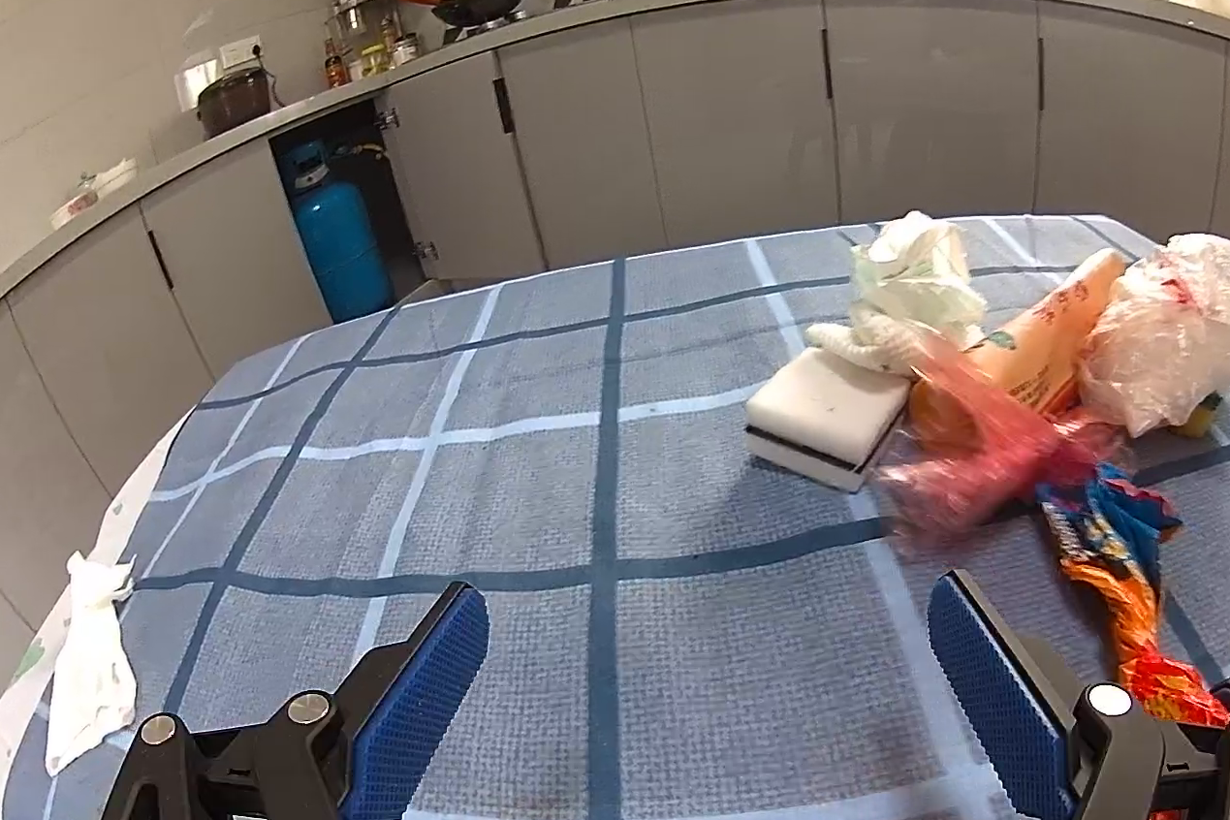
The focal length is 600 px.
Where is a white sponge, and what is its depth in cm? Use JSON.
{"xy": [822, 420], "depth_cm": 23.6}
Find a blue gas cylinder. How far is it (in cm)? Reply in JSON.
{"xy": [341, 249], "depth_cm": 148.7}
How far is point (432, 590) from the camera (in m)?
0.228
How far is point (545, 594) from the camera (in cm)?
22.2
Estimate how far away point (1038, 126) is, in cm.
94.1
